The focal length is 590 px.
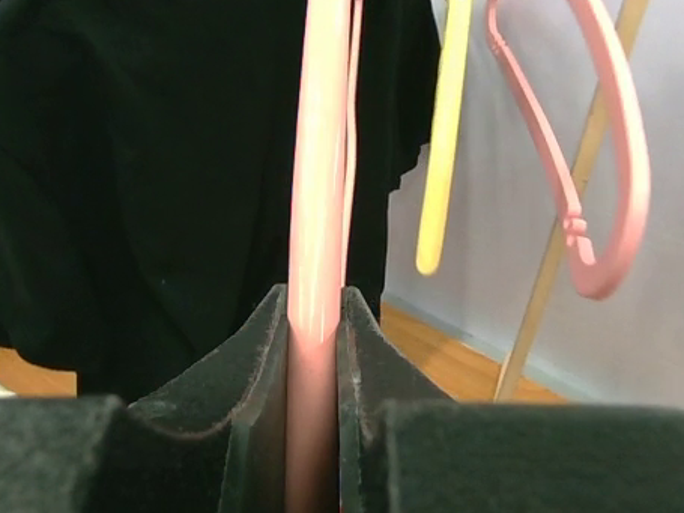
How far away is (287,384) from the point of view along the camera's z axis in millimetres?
112

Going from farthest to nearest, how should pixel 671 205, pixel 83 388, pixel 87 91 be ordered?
pixel 671 205
pixel 83 388
pixel 87 91

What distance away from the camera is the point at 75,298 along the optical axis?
41.6 centimetres

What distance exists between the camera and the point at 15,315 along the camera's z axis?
411 millimetres

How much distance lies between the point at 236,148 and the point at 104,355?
188 mm

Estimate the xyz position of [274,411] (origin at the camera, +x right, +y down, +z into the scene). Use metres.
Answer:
(-0.011, 0.024, 0.094)

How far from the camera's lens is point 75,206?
0.40 metres

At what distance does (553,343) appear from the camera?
738 millimetres

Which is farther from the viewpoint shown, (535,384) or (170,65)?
(535,384)

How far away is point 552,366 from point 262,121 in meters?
0.50

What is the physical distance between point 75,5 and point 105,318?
0.730ft

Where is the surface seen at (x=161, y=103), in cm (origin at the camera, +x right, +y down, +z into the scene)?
(-12.5, -10.7, 40.1)

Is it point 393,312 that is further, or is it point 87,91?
point 393,312

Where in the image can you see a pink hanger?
(320, 125)

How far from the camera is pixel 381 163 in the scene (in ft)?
1.89

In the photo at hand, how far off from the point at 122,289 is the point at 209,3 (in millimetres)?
221

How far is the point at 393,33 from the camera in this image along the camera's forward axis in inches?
20.75

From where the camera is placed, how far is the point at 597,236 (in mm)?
633
